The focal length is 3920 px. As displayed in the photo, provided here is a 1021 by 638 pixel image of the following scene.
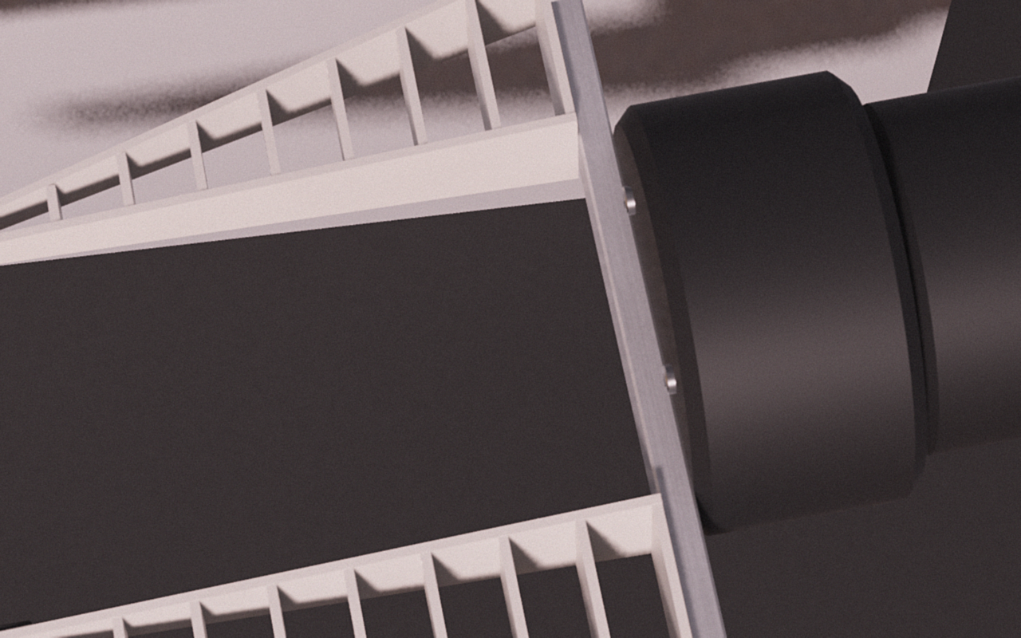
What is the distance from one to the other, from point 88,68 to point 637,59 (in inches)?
4.57

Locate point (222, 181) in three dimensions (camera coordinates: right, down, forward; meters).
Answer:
(-0.063, -0.030, 0.855)

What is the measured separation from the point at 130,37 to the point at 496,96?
8.9cm

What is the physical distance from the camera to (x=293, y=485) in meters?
0.868

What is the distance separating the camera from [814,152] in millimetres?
641

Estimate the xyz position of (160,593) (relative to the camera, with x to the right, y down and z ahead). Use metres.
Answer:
(-0.077, 0.060, 0.860)

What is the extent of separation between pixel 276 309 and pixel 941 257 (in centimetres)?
27.1

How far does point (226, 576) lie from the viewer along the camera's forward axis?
861 millimetres

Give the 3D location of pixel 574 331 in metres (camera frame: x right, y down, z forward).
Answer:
(0.014, 0.003, 0.881)

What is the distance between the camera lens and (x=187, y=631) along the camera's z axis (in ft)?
2.811

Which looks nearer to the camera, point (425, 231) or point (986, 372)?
point (986, 372)

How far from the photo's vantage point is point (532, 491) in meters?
0.868

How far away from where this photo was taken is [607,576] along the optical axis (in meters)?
0.862

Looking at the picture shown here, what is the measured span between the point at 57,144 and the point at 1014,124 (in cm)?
24.9

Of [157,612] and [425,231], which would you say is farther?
[425,231]

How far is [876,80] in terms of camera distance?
2.783 feet

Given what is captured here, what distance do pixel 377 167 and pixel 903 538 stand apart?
23.1cm

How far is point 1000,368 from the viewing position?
0.647m

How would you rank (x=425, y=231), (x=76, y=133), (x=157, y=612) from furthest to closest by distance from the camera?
1. (x=425, y=231)
2. (x=76, y=133)
3. (x=157, y=612)

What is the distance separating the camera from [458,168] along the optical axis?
68.2 centimetres

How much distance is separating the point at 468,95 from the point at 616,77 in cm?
3.2

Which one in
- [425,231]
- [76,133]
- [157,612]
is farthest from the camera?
[425,231]
